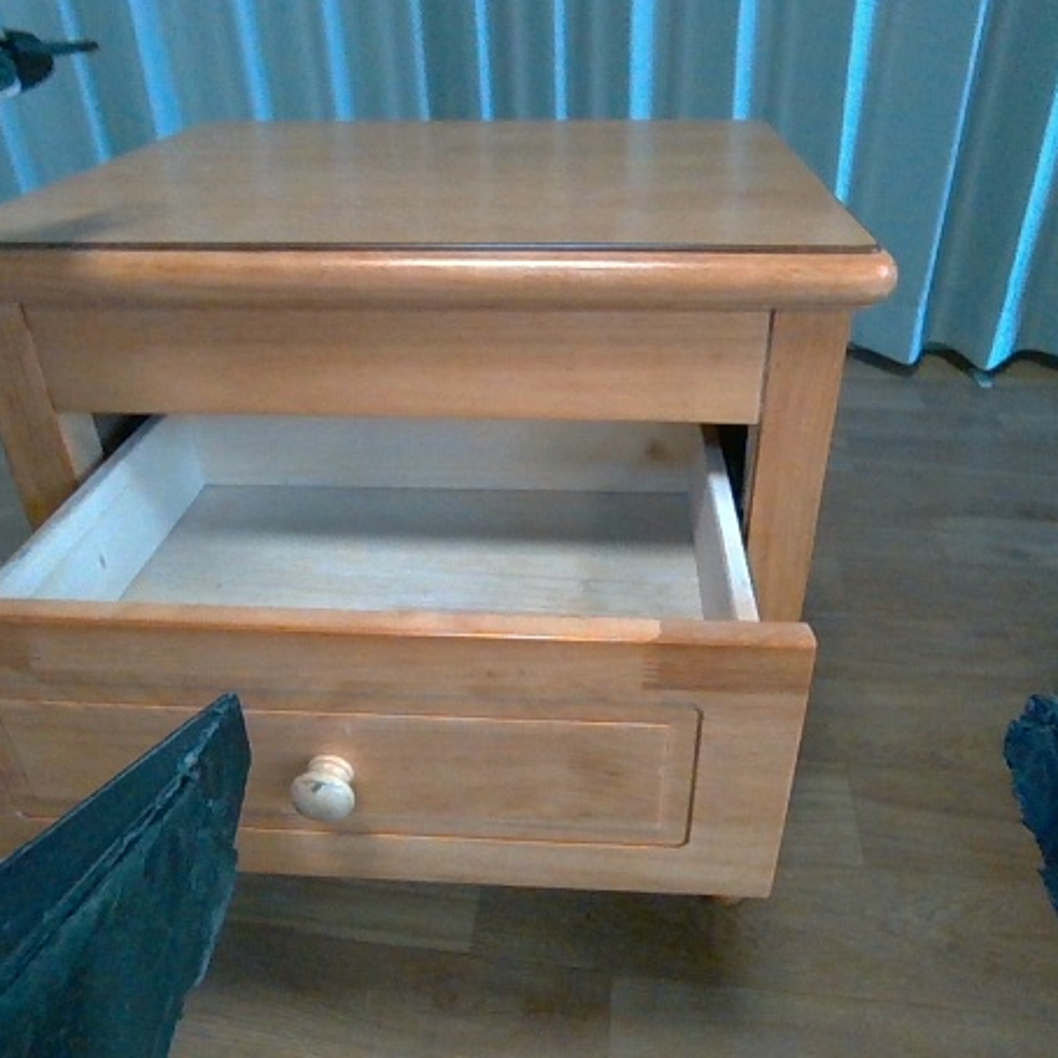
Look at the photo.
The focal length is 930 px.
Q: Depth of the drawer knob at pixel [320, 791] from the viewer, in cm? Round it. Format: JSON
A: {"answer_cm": 36}
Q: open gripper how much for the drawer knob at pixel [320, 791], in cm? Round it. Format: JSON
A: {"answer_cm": 2}
